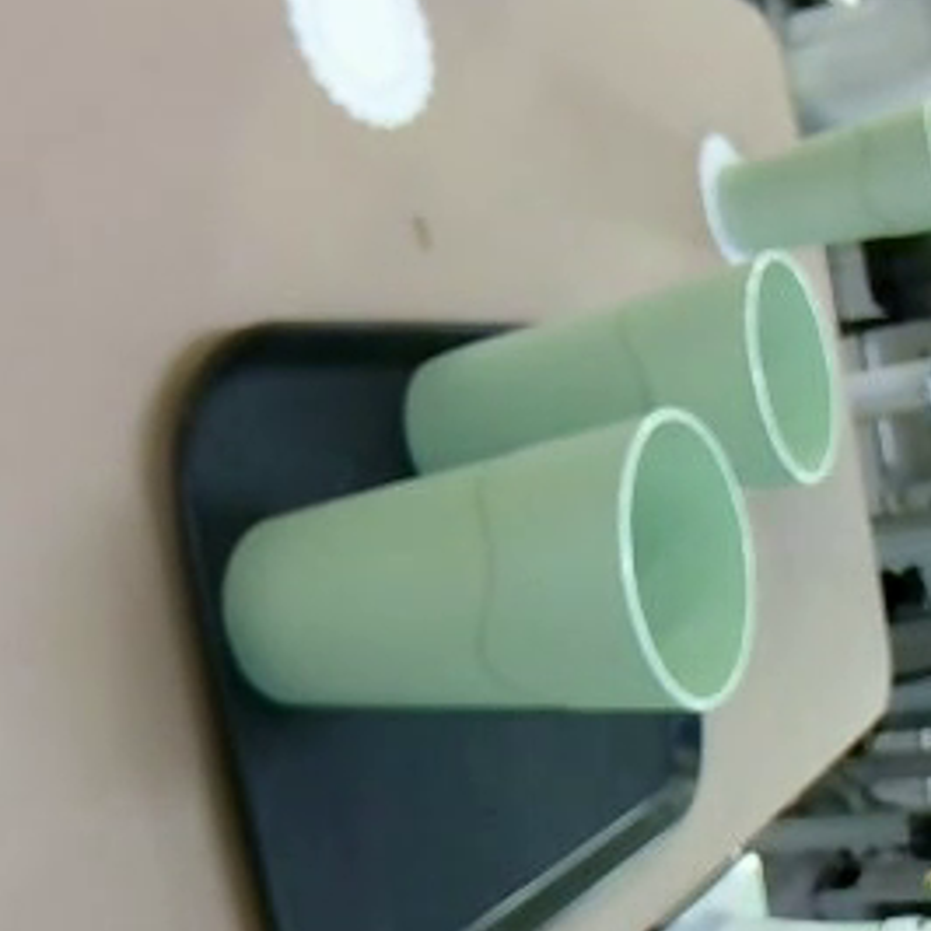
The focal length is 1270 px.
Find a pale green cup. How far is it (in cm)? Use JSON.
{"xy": [575, 572], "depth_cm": 33.1}
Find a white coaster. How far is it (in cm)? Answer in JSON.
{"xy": [355, 12], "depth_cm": 51.0}
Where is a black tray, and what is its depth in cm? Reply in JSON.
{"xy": [418, 841], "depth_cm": 49.0}
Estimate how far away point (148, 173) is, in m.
0.401
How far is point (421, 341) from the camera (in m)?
0.516
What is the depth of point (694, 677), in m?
0.377
